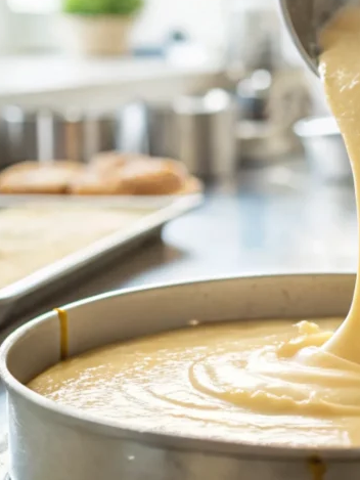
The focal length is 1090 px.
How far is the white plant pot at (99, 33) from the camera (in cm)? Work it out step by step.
Edges: (64, 18), (134, 19)
Actual size ≈ 25.4 cm
Apparent size = sqrt((134 - 64)^2 + (19 - 18)^2) = 70 px
Distance from the camera = focal length * actual size / apparent size = 1090 * 25.4 / 70 = 395.5 cm
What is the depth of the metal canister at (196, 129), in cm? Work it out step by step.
Edges: (211, 90), (211, 181)
Actual size ≈ 22.6 cm
Apparent size = 181 - 90 = 91 px
Distance from the camera = focal length * actual size / apparent size = 1090 * 22.6 / 91 = 270.7 cm
